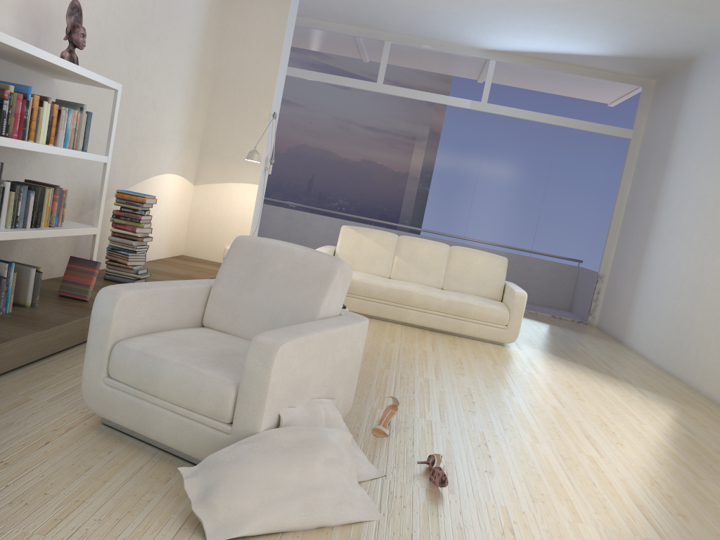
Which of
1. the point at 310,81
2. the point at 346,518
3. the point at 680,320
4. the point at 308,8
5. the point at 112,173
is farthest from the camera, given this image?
the point at 310,81

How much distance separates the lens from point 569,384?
505cm

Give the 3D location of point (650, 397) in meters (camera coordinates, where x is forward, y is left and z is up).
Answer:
(5.17, -2.41, -1.06)

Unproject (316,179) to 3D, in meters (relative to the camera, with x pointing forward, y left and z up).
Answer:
(14.49, 1.01, 2.10)

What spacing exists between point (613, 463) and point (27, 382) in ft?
9.90

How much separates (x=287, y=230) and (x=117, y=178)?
5496mm

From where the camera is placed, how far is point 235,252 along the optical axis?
10.1ft

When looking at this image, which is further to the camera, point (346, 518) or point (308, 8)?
point (308, 8)

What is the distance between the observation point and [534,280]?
919 cm

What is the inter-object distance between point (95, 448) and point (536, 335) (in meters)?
5.72

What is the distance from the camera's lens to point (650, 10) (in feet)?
20.8

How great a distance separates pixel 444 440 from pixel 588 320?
6.59 m

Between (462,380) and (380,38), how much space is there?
6162 millimetres

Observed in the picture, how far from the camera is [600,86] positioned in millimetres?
9341

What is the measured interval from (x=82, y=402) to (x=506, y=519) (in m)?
1.90

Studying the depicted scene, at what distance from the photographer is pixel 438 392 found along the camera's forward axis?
4085mm

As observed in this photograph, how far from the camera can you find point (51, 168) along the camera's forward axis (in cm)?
419

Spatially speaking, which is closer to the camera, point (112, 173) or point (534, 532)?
point (534, 532)

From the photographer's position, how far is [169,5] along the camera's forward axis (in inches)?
213

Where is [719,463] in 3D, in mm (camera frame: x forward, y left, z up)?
(3765, -2172, -1165)

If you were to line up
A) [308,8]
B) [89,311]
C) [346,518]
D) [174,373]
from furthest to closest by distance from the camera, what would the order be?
1. [308,8]
2. [89,311]
3. [174,373]
4. [346,518]

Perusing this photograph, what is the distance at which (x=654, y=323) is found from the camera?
23.3 feet

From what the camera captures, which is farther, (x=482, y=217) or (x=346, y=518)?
(x=482, y=217)
